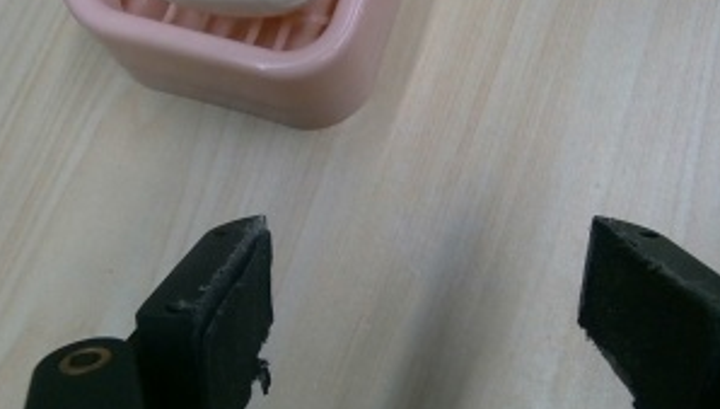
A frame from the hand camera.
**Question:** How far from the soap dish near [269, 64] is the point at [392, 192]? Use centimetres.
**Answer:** 5.1 centimetres

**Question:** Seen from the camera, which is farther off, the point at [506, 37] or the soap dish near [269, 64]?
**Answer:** The point at [506, 37]

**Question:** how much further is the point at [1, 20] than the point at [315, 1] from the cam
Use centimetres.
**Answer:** 3.8 centimetres

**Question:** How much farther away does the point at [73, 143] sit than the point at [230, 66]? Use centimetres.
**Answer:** 3.3 centimetres

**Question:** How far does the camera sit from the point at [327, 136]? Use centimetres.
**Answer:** 16.3 centimetres

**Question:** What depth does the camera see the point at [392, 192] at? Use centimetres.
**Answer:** 15.8 centimetres

